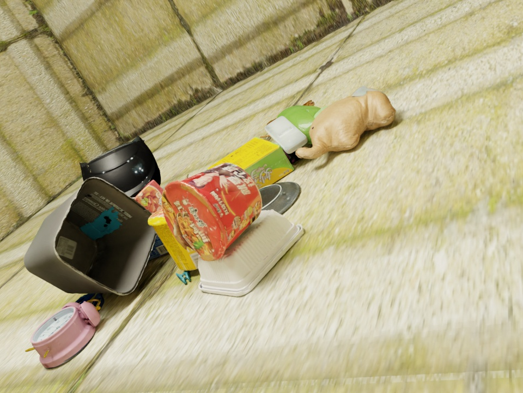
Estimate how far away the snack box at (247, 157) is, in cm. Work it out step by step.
Opposite edges: (209, 167), (293, 169)
True size ≈ 20.3 cm
Size in the image = √((293 - 209)² + (169 - 167)²) = 84 px
Focal length ≈ 500 px
Distance from the camera = focal length · true size / size in the image = 500 · 20.3 / 84 = 120.8 cm
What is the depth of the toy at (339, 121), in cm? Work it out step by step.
Opposite edges: (296, 155), (387, 96)
True size ≈ 22.8 cm
Size in the image = √((387 - 296)² + (155 - 96)²) = 108 px
Distance from the camera = focal length · true size / size in the image = 500 · 22.8 / 108 = 105.6 cm
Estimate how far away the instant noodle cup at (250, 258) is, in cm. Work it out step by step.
Opposite edges: (202, 292), (294, 223)
True size ≈ 19.0 cm
Size in the image = √((294 - 202)² + (292 - 223)²) = 115 px
Distance from the camera = focal length · true size / size in the image = 500 · 19.0 / 115 = 82.6 cm
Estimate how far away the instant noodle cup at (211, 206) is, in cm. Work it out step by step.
Opposite edges: (242, 168), (177, 240)
True size ≈ 15.2 cm
Size in the image = √((242 - 177)² + (240 - 168)²) = 97 px
Distance from the camera = focal length · true size / size in the image = 500 · 15.2 / 97 = 78.4 cm
